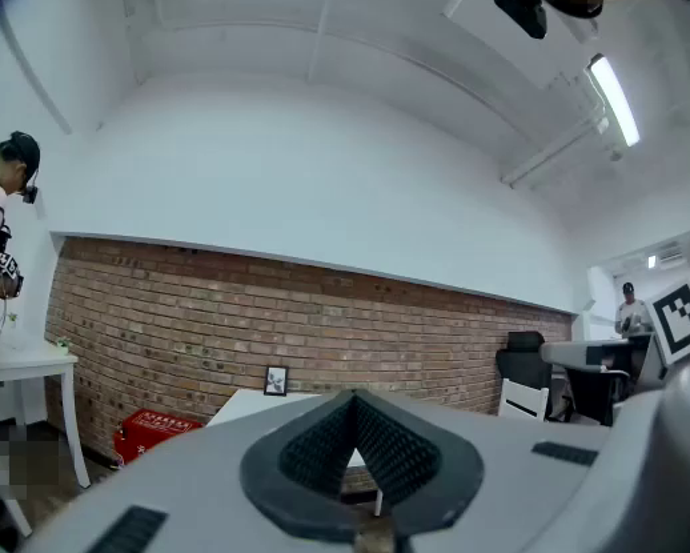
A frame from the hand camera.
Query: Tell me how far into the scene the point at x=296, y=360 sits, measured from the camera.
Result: 96.4 centimeters
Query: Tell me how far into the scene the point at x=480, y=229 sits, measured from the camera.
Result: 140.7 centimeters
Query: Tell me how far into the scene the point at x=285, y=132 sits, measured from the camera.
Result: 115.5 centimeters
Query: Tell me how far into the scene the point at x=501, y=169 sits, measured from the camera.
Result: 184.1 centimeters
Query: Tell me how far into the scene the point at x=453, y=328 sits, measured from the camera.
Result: 126.1 centimeters
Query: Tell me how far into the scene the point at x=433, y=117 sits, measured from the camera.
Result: 160.6 centimeters
